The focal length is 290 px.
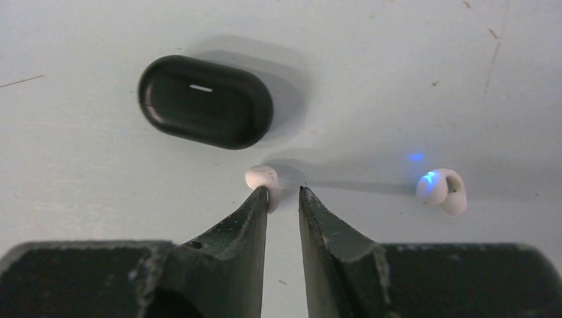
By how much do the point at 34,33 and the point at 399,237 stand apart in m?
0.230

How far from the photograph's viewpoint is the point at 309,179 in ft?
0.524

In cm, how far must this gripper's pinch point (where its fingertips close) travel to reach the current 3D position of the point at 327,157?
3.2

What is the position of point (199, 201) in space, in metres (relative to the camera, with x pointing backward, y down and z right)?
(-0.167, 0.024, -0.049)

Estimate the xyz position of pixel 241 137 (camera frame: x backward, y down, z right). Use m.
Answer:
(-0.137, -0.011, -0.020)

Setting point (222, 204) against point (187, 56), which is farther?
point (222, 204)

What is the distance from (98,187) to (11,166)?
0.054 m

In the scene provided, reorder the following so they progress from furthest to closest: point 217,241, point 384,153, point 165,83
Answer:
point 384,153, point 165,83, point 217,241

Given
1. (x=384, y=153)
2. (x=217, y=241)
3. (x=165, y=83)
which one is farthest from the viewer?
(x=384, y=153)

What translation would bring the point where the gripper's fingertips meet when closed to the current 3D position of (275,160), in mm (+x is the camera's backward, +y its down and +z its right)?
(-9, -17, -4)

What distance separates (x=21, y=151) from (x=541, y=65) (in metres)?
0.287

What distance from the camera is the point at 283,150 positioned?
157mm

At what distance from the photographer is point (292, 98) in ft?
0.495

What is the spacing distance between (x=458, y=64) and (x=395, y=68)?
3.1 cm

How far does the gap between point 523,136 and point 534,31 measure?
0.051 m

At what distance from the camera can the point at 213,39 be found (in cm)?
14.6

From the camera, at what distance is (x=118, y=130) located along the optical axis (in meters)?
0.160

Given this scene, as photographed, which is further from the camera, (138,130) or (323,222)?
(138,130)

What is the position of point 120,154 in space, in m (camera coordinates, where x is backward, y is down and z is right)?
(-0.163, -0.003, -0.094)

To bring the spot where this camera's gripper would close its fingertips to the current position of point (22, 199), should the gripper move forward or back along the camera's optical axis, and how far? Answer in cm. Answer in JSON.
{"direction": "forward", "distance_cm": 2.4}

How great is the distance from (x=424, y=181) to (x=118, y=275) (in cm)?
15.2

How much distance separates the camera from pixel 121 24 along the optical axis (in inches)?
5.80

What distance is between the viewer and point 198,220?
0.169 metres

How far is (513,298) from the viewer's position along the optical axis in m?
0.031

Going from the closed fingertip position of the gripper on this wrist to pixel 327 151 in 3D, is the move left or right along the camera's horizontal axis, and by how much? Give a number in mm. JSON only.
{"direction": "right", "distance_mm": 24}

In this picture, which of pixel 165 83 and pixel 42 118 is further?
pixel 42 118

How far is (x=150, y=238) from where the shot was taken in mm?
174
